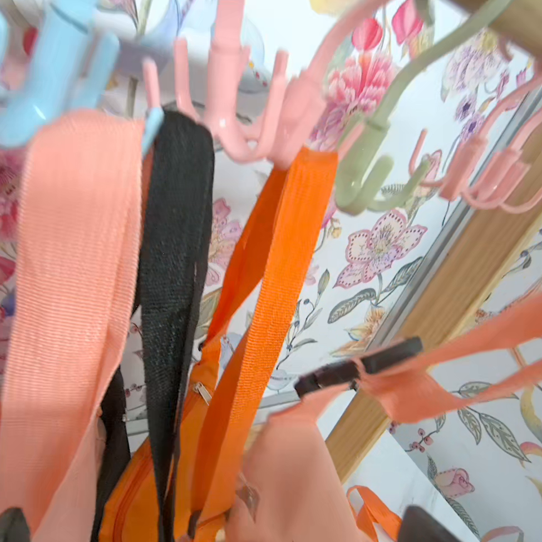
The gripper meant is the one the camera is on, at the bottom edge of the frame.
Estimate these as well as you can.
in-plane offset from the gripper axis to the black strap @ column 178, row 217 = 15 mm left, then 55 mm up
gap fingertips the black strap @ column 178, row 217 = 101 mm
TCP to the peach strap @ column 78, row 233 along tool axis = 64 mm
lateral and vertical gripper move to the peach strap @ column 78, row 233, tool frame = 47 mm left, then 54 mm up
